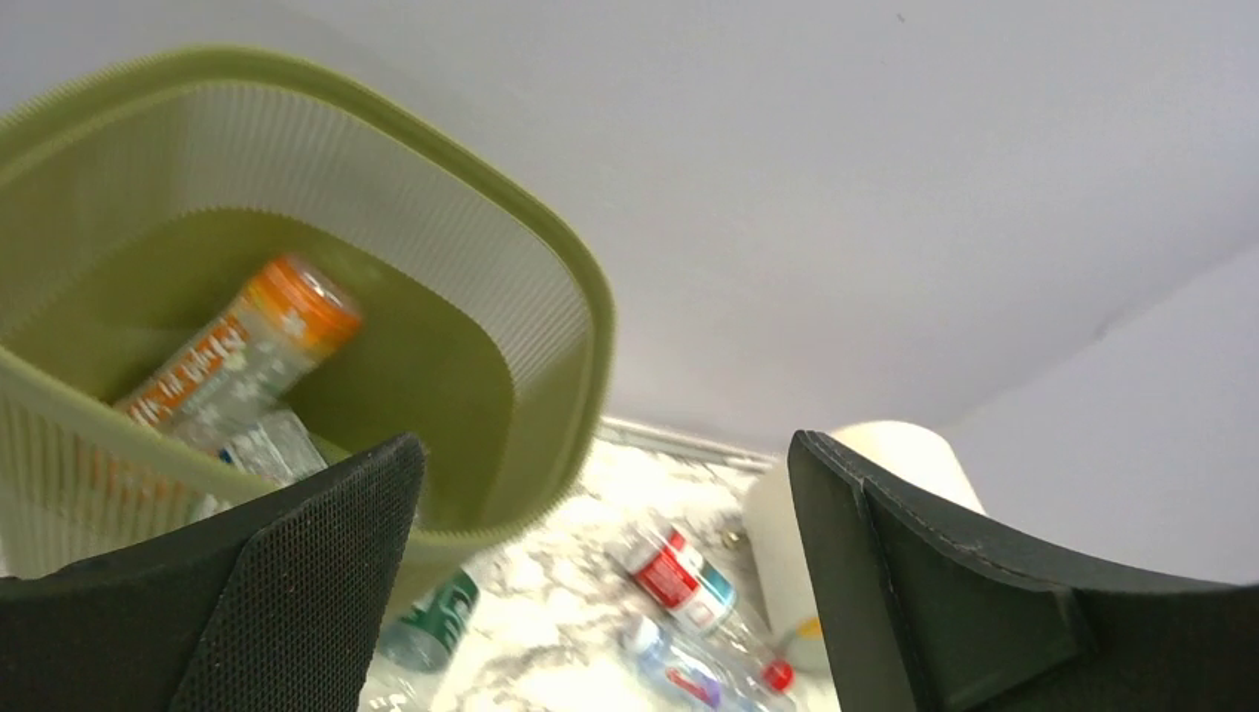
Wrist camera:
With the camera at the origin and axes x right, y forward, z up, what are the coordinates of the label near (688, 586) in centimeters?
[5.0, 61.5, -21.3]
